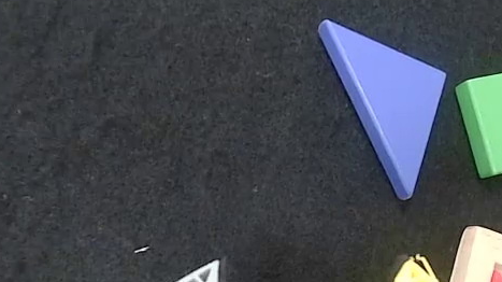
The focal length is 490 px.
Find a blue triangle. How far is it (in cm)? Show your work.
Position in the image: (389, 100)
Edges: (357, 114), (443, 72)
Size in the image = sqrt((443 - 357)^2 + (114 - 72)^2) = 96 px
Physical size ≈ 3.5 cm
Depth = focal length * physical size / size in the image = 490 * 3.5 / 96 = 17.9 cm
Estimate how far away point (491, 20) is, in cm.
18.6
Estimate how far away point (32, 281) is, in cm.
14.3
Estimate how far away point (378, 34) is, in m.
0.176
